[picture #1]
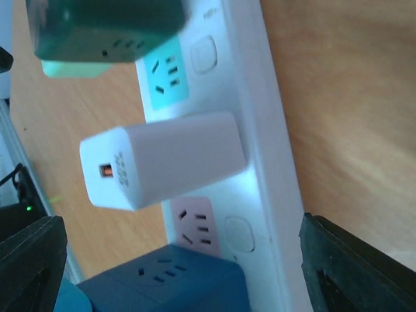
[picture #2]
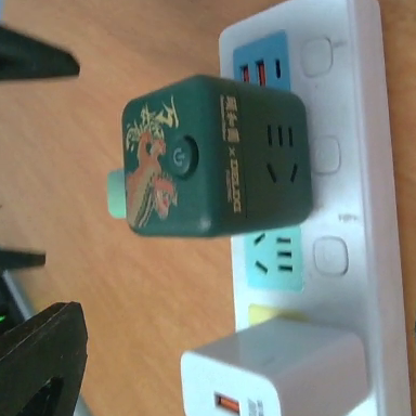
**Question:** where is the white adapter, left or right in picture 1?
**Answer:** left

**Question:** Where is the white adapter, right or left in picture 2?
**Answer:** right

